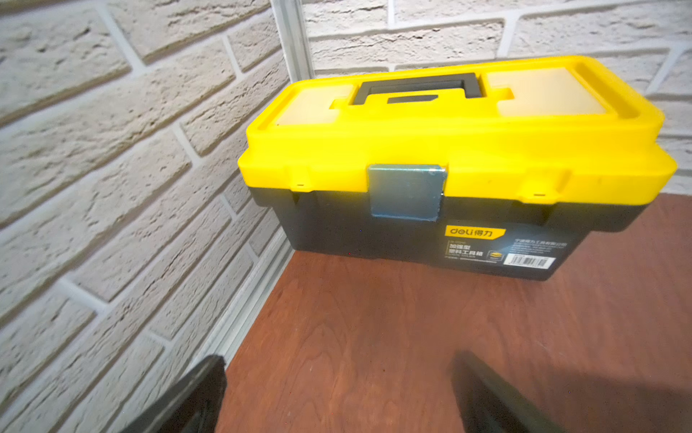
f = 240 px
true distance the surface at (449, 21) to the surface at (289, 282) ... 40 centimeters.
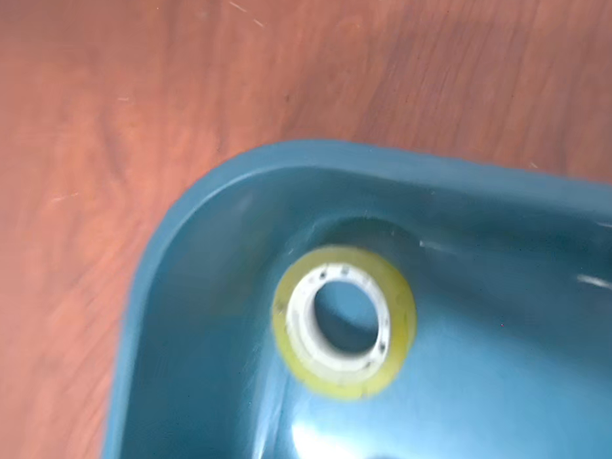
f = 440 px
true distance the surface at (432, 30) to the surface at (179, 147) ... 11 centimeters.
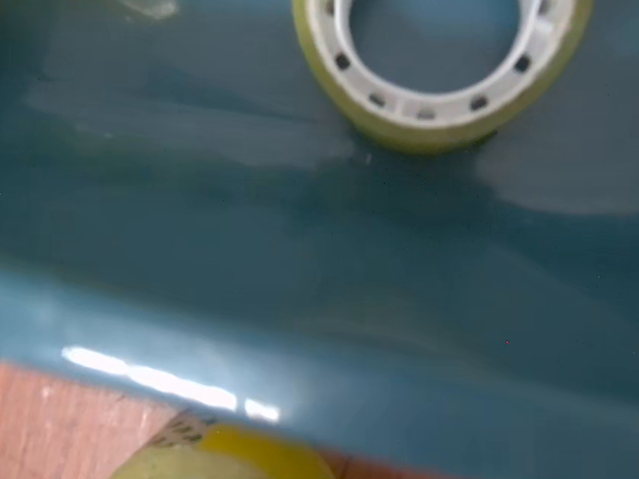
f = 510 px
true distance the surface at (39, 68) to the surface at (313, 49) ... 6 centimeters.
